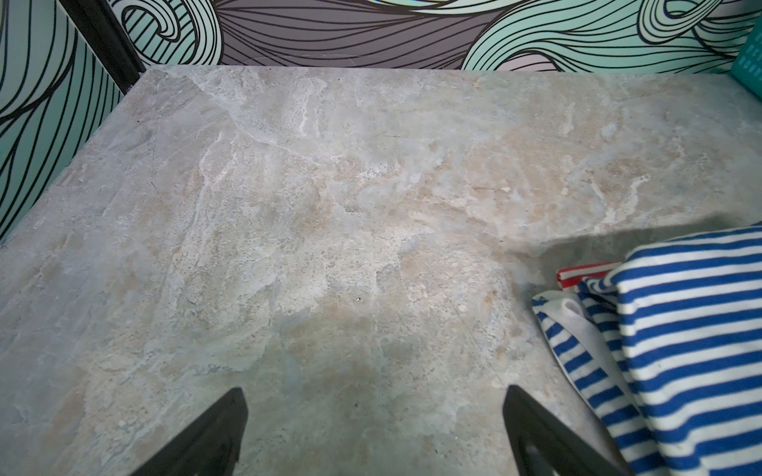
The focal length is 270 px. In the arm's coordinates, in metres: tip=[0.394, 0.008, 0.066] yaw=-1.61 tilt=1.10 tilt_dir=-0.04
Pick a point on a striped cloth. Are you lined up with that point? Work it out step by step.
Striped cloth: at (673, 309)
Where the gripper would land if lowered straight down: (372, 417)
Error right in the image ≈ 0.151 m
Error up in the image ≈ 0.039 m
Image right, in the arm's axes = (cos(yaw), sin(yaw)) = (cos(-1.61), sin(-1.61)) = (-0.039, -0.999)
Image up, in the arm's axes = (-sin(yaw), cos(yaw)) = (0.999, -0.039)
Move = error right × image right + error up × image up = 0.151 × (-0.039, -0.999) + 0.039 × (0.999, -0.039) = (0.033, -0.152) m
Goal = tip + move = (0.394, 0.008) + (0.033, -0.152) = (0.427, -0.144) m
Distance to move = √(0.033² + (-0.152)²) = 0.156 m
Lined up (within 0.02 m)? 0.156 ≥ 0.02, so no
